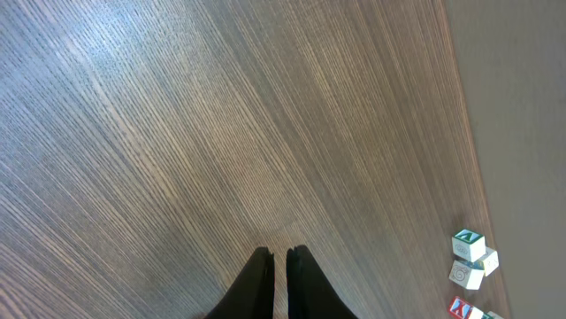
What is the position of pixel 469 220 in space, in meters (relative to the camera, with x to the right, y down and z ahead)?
(0.280, 0.091, 0.431)

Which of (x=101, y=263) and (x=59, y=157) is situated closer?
(x=59, y=157)

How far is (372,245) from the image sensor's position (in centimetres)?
35.7

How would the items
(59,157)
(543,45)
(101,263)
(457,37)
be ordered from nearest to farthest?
(59,157) < (101,263) < (543,45) < (457,37)

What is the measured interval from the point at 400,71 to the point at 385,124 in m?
0.063

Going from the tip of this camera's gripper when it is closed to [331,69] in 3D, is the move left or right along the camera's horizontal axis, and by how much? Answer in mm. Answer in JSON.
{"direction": "right", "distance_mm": 50}

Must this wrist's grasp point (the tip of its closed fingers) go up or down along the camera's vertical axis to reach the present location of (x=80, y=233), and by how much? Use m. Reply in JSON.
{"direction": "down", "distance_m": 0.024}

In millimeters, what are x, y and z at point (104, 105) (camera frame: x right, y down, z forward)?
(-138, -42, 219)

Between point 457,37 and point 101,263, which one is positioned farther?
point 457,37

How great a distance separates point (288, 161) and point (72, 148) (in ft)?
0.596

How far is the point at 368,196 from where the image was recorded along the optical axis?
0.342 meters

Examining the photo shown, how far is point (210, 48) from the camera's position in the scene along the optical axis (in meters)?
0.244

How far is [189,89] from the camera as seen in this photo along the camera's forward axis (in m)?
0.243

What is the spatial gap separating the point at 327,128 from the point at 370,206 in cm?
11.3

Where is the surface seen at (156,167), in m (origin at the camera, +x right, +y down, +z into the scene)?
(-0.107, 0.006, 0.241)

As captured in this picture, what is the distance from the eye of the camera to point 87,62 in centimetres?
21.1

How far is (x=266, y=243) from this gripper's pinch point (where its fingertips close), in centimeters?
20.8

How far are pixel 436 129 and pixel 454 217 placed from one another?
0.140m

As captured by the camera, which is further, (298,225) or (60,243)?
(298,225)

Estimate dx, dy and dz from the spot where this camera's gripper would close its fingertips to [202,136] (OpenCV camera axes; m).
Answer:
(-0.070, -0.055, 0.158)

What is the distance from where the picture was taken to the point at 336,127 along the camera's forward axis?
30.8 cm

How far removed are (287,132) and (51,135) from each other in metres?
0.191

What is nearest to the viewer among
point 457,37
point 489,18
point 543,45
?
point 543,45

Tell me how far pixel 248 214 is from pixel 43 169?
0.166 metres

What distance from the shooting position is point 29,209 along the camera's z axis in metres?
0.210

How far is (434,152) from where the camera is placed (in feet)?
1.232

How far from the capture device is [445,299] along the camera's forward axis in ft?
1.442
